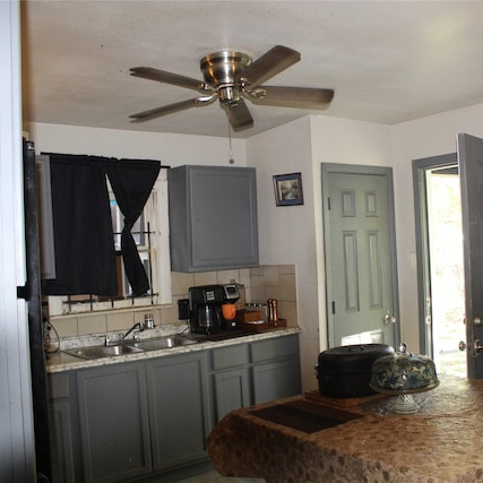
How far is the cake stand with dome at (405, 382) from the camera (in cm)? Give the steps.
Edge pixels: (376, 360), (419, 410)
True size: about 26.4 cm
Size in pixels = sqrt((419 - 376)^2 + (410 - 360)^2) = 66 px
Focal length: about 580 px
Distance from the camera = focal length * true size / size in pixels = 580 * 26.4 / 66 = 232.0 cm
